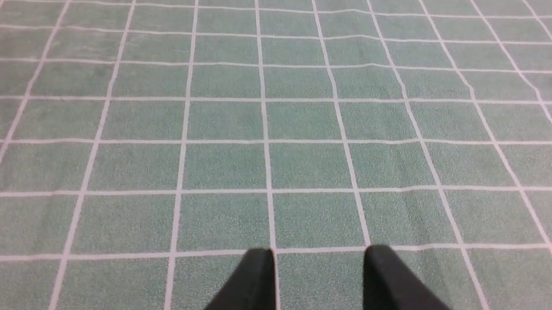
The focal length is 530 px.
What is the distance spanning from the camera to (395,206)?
286mm

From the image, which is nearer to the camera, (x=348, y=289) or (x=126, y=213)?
(x=348, y=289)

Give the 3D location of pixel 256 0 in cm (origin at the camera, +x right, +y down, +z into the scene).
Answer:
(-1.6, -12.7, 43.5)

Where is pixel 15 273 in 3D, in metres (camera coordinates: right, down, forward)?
(-0.117, 0.053, 0.245)

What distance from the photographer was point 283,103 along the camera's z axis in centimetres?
34.3

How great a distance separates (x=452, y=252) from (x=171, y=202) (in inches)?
5.75

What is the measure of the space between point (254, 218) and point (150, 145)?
0.079 metres

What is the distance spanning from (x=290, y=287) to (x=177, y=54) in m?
0.198

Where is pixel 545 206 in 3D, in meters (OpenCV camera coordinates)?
(0.150, 0.029, 0.292)

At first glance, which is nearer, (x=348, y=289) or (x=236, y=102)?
(x=348, y=289)

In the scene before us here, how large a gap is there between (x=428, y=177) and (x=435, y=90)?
0.086 metres

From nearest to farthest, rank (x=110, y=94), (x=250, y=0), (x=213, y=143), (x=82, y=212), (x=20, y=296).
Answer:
(x=20, y=296)
(x=82, y=212)
(x=213, y=143)
(x=110, y=94)
(x=250, y=0)

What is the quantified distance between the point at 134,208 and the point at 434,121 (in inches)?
7.53

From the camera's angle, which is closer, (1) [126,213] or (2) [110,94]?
(1) [126,213]

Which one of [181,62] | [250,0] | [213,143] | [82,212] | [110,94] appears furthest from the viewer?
[250,0]

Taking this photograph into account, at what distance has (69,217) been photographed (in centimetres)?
26.9

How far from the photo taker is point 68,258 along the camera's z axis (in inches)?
9.93

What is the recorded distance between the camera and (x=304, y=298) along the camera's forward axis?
0.244 metres

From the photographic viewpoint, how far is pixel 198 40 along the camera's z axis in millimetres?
388

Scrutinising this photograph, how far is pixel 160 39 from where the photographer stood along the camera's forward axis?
15.21 inches

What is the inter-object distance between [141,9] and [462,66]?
0.247 m

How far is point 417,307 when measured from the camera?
8.7 centimetres

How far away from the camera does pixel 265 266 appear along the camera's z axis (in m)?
0.105
